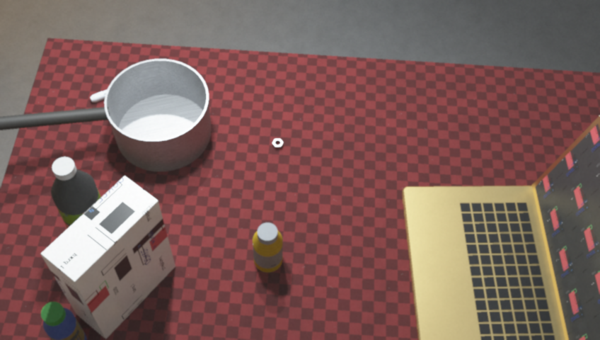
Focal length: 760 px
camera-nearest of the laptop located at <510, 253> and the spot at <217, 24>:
the laptop located at <510, 253>
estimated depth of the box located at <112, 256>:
3.3 feet
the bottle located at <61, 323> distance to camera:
3.4 feet
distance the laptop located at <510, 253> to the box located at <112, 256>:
2.0 feet
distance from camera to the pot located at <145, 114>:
4.4 feet
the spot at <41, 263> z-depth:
3.9 feet
